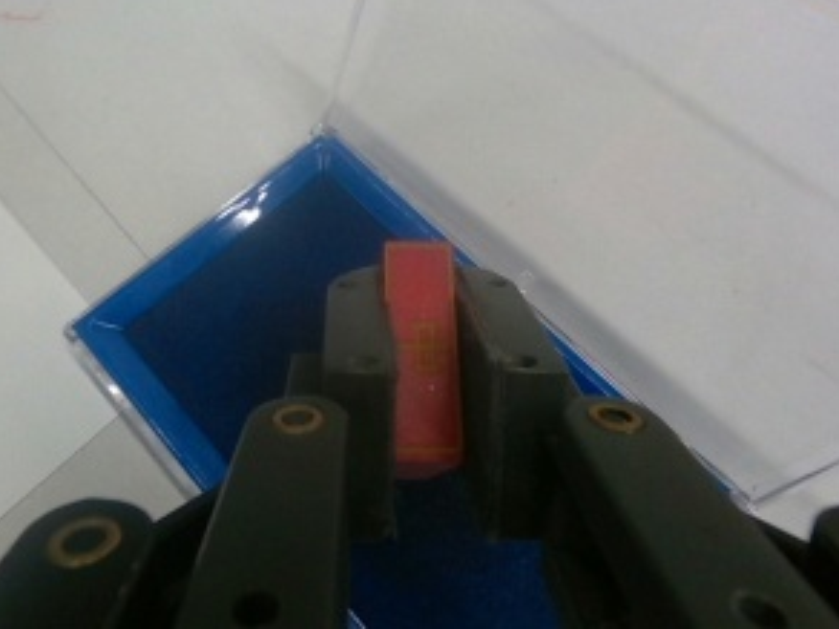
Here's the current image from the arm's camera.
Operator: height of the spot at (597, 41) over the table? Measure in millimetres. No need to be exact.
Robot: 0 mm
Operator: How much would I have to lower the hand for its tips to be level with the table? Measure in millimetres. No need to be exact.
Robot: 51 mm
